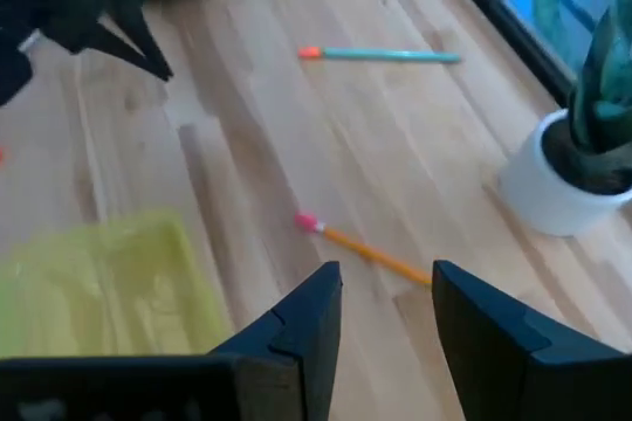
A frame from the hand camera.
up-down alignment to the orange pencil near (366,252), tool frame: down by 10 centimeters
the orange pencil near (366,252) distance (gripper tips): 24 centimeters
